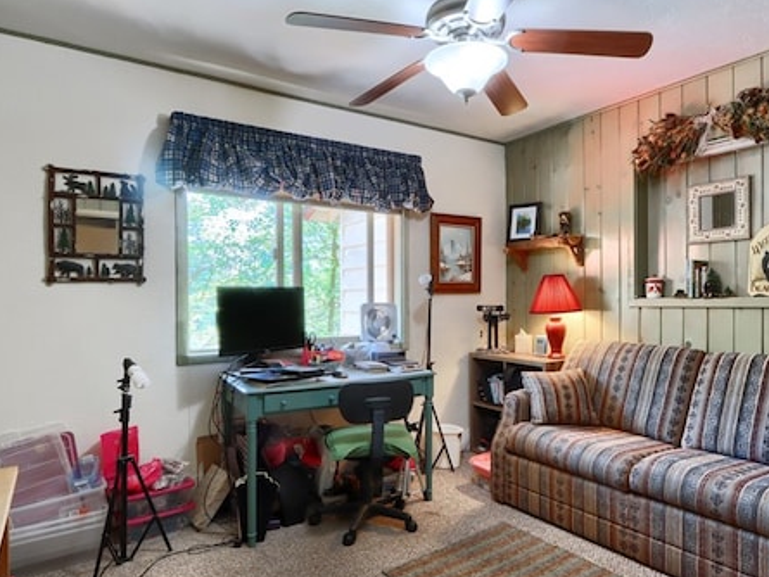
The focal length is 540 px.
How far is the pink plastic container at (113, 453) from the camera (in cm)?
281.1
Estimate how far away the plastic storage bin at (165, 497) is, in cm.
279.3
